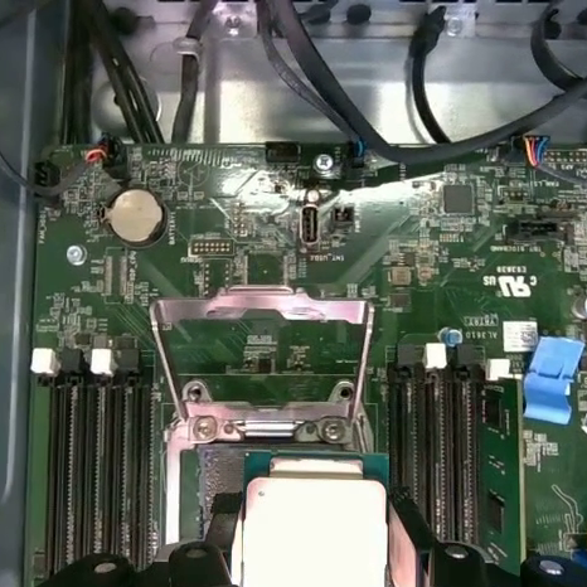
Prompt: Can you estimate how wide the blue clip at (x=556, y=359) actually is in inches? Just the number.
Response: 0.6

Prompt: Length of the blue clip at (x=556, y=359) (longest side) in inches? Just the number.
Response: 1.2

